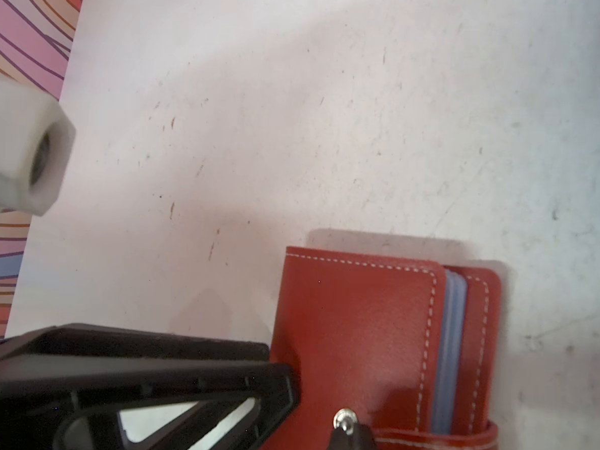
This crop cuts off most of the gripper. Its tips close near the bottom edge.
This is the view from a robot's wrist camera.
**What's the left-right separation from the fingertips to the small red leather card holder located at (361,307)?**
With respect to the gripper tips, the lateral displacement of the small red leather card holder is 0.006m right.

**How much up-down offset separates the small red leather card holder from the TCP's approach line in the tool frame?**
In the tool frame, the up-or-down offset from the tool line to the small red leather card holder is 0.022m up.

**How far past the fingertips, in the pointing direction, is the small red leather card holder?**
The remaining forward travel before the fingers are even with the small red leather card holder is 0.029m.

